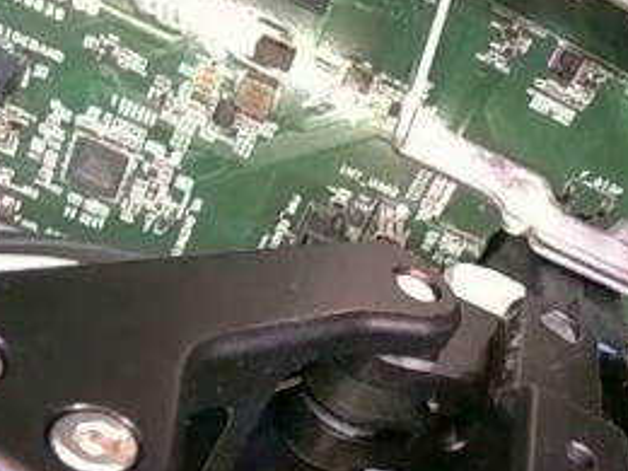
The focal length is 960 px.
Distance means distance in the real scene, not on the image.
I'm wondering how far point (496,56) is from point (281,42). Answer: The straight-line distance between point (281,42) and point (496,56) is 0.04 m.
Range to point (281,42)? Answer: In camera coordinates, point (281,42) has a depth of 0.19 m.
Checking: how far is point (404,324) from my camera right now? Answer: In camera coordinates, point (404,324) has a depth of 0.11 m.
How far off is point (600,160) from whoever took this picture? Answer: In this image, the depth of point (600,160) is roughly 0.19 m.
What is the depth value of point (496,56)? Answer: The camera is separated from point (496,56) by 0.18 m.
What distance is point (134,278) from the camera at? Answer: Looking through the camera, point (134,278) is about 0.09 m away.
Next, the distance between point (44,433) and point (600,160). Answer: The segment joining point (44,433) and point (600,160) has a length of 0.15 m.
